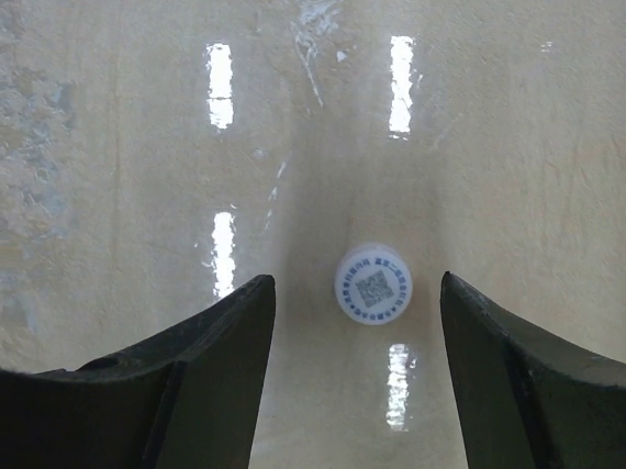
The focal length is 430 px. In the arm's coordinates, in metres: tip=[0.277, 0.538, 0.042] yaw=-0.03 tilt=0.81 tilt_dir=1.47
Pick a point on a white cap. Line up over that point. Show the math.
White cap: at (371, 280)
Where the gripper would land: (354, 277)
Offset right in the image ≈ 0.007 m
Offset up in the image ≈ -0.001 m
Image right, in the arm's axes = (cos(yaw), sin(yaw)) = (cos(-0.03), sin(-0.03)) = (1.000, -0.030)
Image up, in the arm's axes = (-sin(yaw), cos(yaw)) = (0.030, 1.000)
Move = offset right · image right + offset up · image up = 0.007 · (1.000, -0.030) + (-0.001) · (0.030, 1.000) = (0.007, -0.001) m
Goal = tip + move = (0.277, 0.538) + (0.007, -0.001) = (0.284, 0.537) m
Distance to move = √(0.007² + (-0.001)²) = 0.007 m
Already lined up (within 0.02 m)? 0.007 < 0.02, so yes
